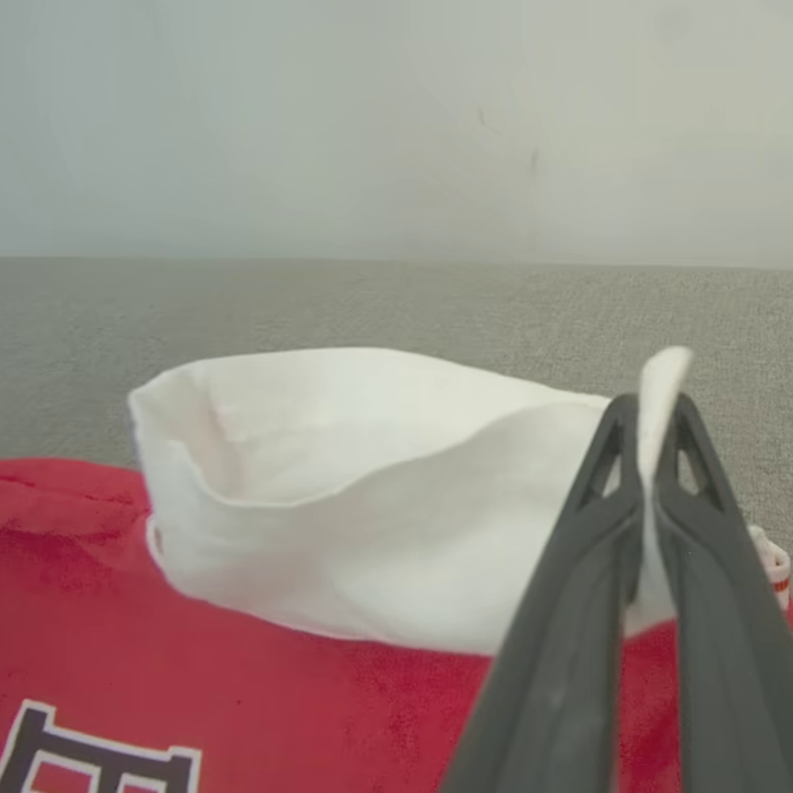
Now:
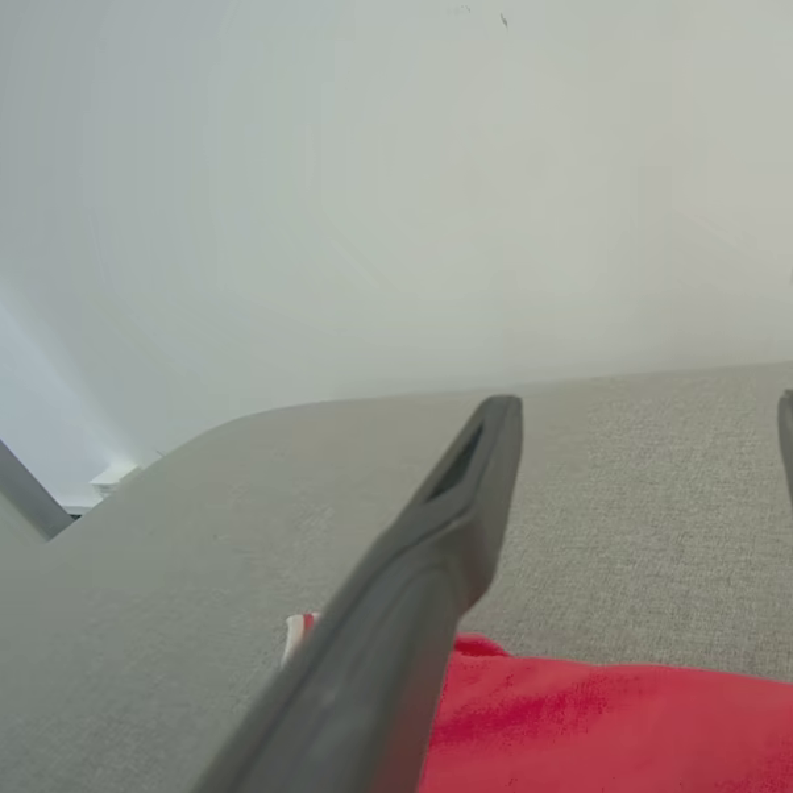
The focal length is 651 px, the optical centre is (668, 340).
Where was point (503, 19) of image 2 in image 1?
out of view
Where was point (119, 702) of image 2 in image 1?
out of view
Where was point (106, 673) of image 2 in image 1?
out of view
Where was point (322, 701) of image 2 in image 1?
on the gripper
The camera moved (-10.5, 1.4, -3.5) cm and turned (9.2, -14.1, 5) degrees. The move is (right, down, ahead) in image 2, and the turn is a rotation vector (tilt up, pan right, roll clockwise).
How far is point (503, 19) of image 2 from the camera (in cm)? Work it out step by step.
In image 1: out of view, so can't triangulate
Depth by eye ≈ 49.5 cm
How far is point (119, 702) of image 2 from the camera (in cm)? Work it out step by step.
In image 1: out of view, so can't triangulate
Depth by eye ≈ 27.0 cm
